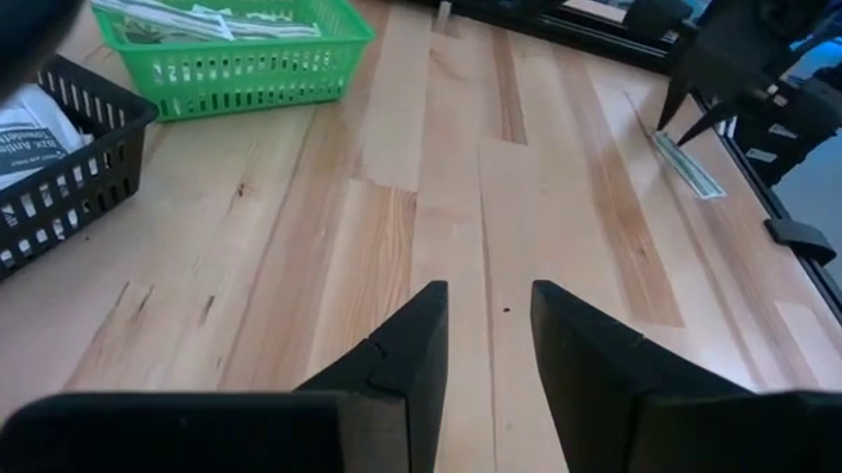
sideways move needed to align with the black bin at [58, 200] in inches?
left: 7.0 in

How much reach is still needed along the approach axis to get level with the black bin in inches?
3.3 in

